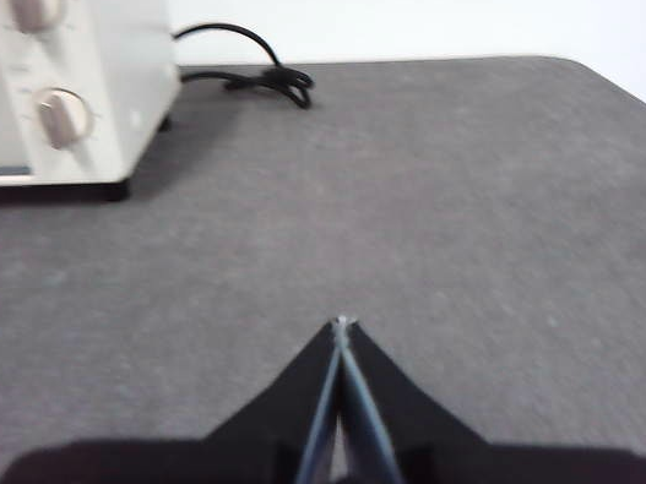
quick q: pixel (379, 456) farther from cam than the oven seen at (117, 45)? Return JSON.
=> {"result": false}
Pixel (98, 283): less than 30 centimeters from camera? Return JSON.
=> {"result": false}
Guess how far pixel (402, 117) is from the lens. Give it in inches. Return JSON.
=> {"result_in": 23.3}
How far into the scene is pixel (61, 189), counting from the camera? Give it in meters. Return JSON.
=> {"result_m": 0.457}
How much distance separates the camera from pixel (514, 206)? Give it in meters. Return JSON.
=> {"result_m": 0.429}
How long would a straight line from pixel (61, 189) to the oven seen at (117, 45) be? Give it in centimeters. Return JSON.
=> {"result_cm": 13.2}
